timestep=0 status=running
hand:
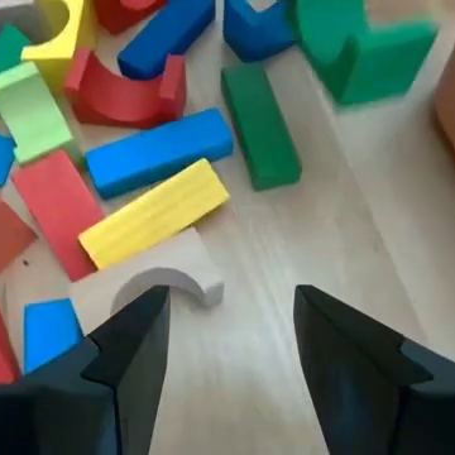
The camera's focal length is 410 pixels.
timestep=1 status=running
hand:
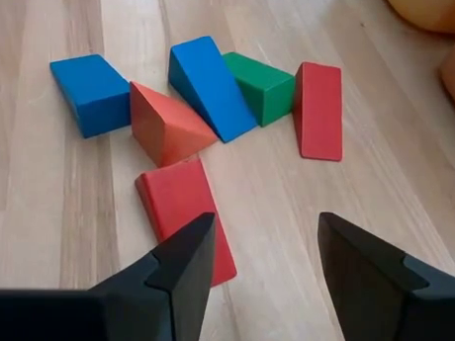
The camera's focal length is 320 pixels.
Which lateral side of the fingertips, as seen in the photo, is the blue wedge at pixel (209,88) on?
left
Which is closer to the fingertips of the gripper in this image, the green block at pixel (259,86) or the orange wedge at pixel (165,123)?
orange wedge
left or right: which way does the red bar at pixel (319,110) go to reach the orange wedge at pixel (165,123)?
left
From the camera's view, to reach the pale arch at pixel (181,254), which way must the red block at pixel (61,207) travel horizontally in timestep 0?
right
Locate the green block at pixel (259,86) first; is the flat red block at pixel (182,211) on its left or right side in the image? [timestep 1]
left
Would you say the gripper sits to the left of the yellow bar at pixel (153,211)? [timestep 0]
no
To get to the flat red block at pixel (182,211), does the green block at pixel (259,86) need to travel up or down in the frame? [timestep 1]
down
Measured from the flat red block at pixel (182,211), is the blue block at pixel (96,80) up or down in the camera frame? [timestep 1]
up
